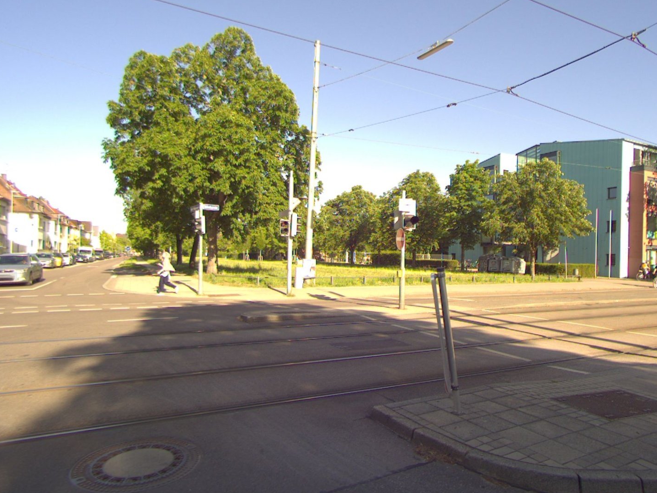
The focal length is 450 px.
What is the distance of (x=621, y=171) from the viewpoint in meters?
43.8

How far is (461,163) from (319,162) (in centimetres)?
2501

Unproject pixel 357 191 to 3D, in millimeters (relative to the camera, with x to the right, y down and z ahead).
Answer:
(4116, -7390, 64287)

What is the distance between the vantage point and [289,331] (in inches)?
337

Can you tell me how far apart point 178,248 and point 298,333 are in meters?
38.7

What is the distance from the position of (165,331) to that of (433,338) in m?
4.92

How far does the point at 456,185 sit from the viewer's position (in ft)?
140

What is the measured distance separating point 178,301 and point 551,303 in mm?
12051

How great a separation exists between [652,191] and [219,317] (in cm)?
4882

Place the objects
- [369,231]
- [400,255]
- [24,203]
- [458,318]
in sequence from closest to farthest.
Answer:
[458,318] → [369,231] → [400,255] → [24,203]

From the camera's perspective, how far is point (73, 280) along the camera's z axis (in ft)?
76.8

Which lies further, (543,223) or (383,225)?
(383,225)

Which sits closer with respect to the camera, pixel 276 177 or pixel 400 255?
pixel 276 177

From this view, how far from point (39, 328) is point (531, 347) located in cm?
872

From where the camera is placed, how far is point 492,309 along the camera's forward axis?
12.7 m

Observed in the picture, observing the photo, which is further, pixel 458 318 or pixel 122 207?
pixel 122 207

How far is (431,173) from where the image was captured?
50771mm

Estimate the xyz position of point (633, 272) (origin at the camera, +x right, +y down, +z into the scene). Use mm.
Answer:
(30040, 2442, 43141)

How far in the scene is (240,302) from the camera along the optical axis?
14385mm

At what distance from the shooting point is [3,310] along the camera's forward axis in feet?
38.1

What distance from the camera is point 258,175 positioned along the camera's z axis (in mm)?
21146

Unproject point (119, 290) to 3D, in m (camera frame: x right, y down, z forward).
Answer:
(-8.19, 1.66, 18.30)

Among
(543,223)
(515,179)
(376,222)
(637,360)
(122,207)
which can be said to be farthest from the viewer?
(376,222)
